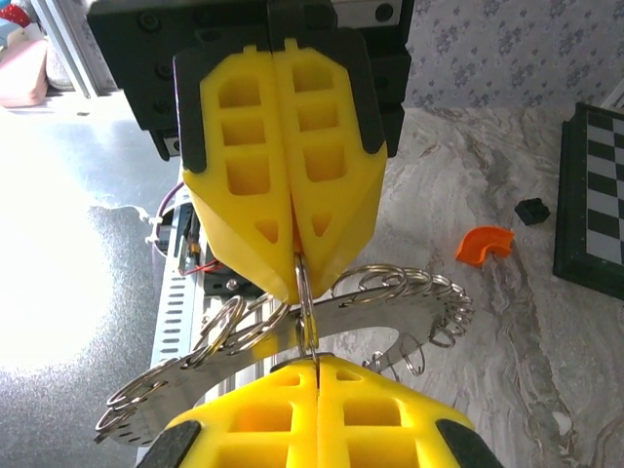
<question>Please tell me whether the spot at pixel (x=585, y=97) or the spot at pixel (x=581, y=140) is farther from the camera.</question>
<answer>the spot at pixel (x=585, y=97)</answer>
<question>Camera-to-spot at pixel (x=14, y=124) range?</question>
<answer>approx. 597 mm</answer>
<question>Could you figure out which of the spot at pixel (x=48, y=43) and the spot at pixel (x=265, y=125) is farther away?</question>
<answer>the spot at pixel (x=48, y=43)</answer>
<question>So how far away from us is the spot at pixel (x=58, y=373) in this picture?</question>
<answer>approx. 387 mm</answer>
